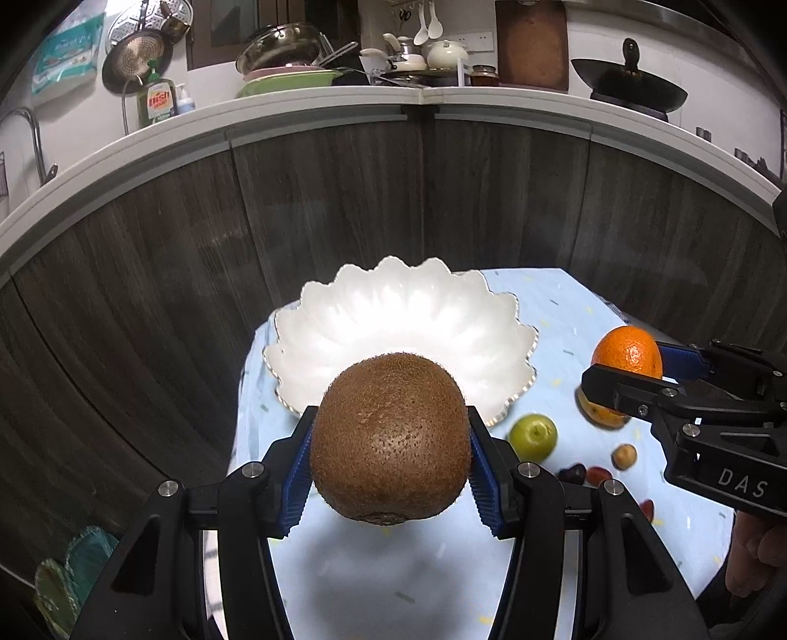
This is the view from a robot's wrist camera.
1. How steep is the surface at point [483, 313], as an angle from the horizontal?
~58 deg
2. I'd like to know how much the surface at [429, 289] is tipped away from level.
~54 deg
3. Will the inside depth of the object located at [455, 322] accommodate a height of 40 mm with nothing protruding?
Yep
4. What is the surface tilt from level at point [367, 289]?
~51 deg
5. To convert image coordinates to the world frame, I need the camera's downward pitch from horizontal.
~39 deg
